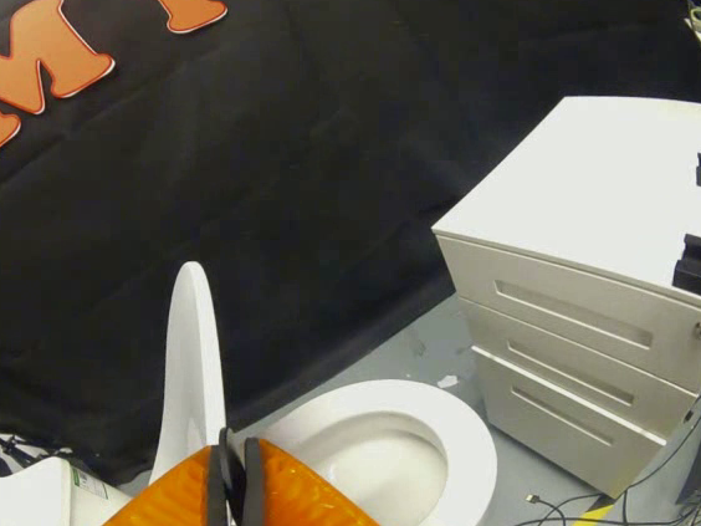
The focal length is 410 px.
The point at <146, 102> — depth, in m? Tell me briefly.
From the viewpoint of this photo, the point at <146, 102> is 0.857m away.
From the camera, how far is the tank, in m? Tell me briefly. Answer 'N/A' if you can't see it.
The camera is separated from the tank by 0.306m.
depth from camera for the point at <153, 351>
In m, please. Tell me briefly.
The camera sees the point at <153, 351> at a depth of 1.121m.
